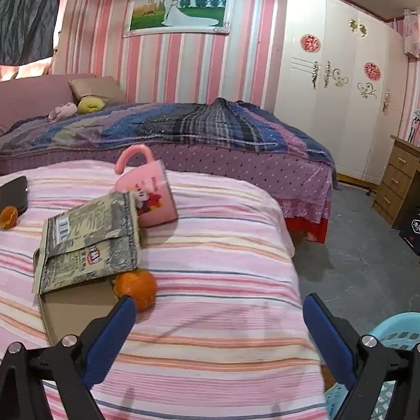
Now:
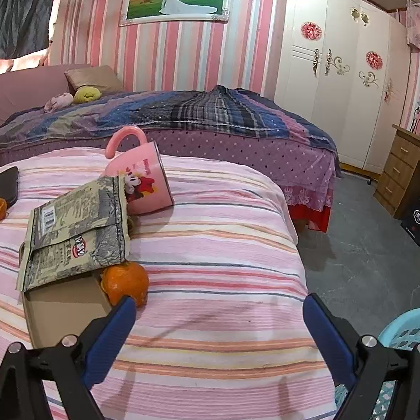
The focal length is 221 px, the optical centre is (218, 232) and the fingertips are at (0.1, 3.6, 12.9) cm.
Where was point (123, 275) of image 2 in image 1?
[135, 280]
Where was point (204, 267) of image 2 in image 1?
[205, 275]
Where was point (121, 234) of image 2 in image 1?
[132, 244]
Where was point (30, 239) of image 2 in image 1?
[45, 247]
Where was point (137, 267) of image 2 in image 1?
[147, 273]
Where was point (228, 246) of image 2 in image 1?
[226, 256]
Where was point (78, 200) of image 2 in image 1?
[91, 213]
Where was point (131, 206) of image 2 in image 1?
[140, 219]
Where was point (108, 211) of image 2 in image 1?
[120, 224]
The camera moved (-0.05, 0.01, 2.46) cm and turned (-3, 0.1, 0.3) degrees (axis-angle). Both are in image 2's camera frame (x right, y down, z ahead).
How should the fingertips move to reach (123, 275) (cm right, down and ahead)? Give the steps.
In image 1: (135, 280)
Lens distortion: large, but it mostly cancels out here
Corrected for the turn = (135, 280) rotated by (3, -0.1, -0.3) degrees = (136, 268)
Shift in x = 136 - 123 = 13 px
Pixels from centre = 136 - 218 = -82 px
Depth = (focal length · move right - pixels from centre · move ahead) / shift = (221 · (-0.05) - (-82) · 2.46) / 13 = (-11.05 - (-201.72)) / 13 = 190.67 / 13 = 14.7 cm
Right of the camera ≈ -6.8 cm
Down from the camera ≈ 3.1 cm
From the fingertips = (right, down, depth) - fingertips = (-6.8, 3.1, 14.7) - (0.1, 3.6, 12.9) = (-6.9, -0.5, 1.8) cm
Would closing now pinch that exact spot? no
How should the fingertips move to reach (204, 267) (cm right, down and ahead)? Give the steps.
In image 1: (205, 275)
Lens distortion: small
Corrected for the turn = (205, 275) rotated by (3, -0.1, -0.3) degrees = (205, 263)
Shift in y = 263 - 267 = -4 px, too small to triangulate
Estimated depth ≈ 18.3 cm
Right of the camera = (x - centre x) · depth / focal length = (204 - 218) · 18.3 / 221 = -1.2 cm
Down from the camera = (y - centre y) · depth / focal length = (267 - 232) · 18.3 / 221 = 2.9 cm
From the fingertips = (right, down, depth) - fingertips = (-1.2, 2.9, 18.3) - (0.1, 3.6, 12.9) = (-1.3, -0.7, 5.4) cm
Would closing now pinch that exact spot? no
